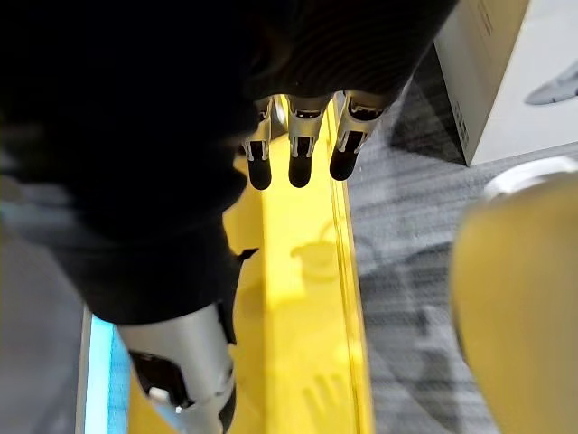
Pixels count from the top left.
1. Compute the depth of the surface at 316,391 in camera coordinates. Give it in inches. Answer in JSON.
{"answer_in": 14.7}
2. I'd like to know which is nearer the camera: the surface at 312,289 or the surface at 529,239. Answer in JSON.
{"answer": "surface at 529,239"}
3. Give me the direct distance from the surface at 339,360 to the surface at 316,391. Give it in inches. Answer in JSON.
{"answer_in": 2.1}
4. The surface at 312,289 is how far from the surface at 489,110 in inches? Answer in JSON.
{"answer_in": 13.7}
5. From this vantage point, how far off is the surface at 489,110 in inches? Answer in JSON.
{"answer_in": 14.4}
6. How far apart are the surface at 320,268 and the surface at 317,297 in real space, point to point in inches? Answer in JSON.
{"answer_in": 1.7}
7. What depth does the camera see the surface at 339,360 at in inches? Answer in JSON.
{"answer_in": 14.6}
